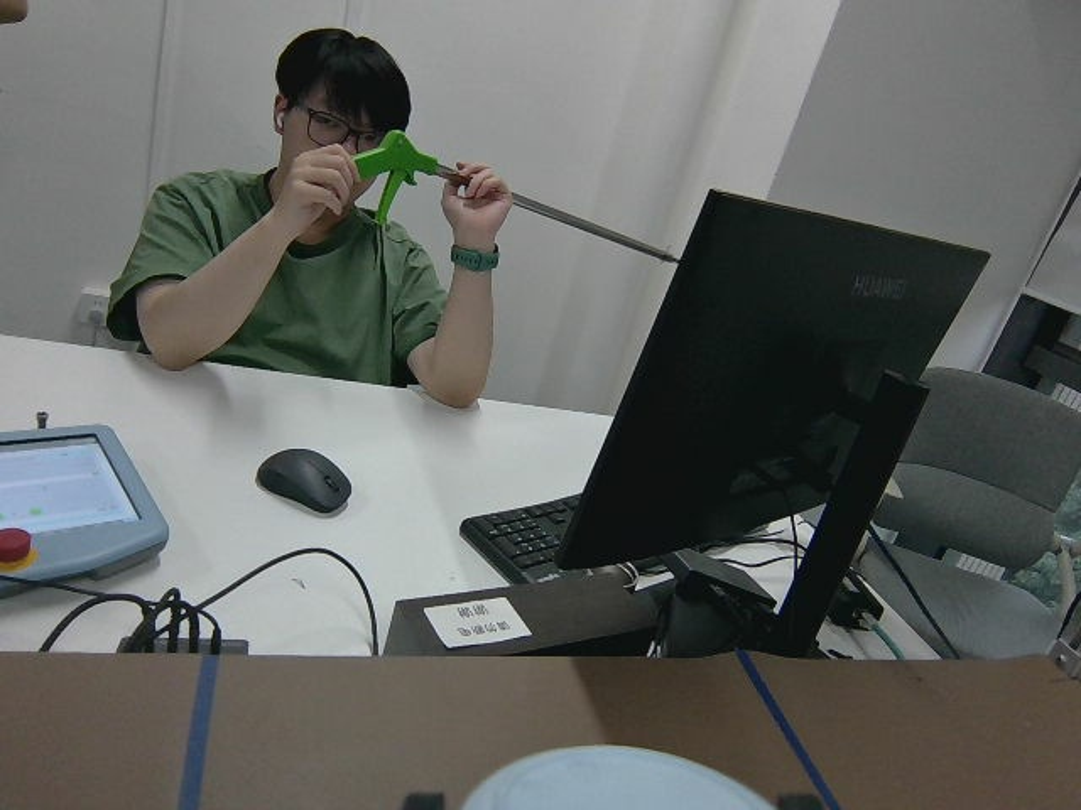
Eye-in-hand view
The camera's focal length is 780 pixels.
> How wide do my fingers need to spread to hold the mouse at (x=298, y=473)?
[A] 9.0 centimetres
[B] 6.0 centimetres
[B] 6.0 centimetres
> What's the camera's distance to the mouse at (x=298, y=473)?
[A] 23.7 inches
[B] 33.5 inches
[B] 33.5 inches
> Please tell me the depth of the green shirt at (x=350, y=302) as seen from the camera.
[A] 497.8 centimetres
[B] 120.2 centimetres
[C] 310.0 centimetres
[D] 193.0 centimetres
[B] 120.2 centimetres
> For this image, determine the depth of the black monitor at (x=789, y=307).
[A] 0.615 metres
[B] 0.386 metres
[A] 0.615 metres
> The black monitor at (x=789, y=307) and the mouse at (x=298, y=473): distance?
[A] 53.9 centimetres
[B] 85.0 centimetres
[A] 53.9 centimetres
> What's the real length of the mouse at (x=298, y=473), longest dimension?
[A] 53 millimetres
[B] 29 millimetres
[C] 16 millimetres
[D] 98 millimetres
[D] 98 millimetres
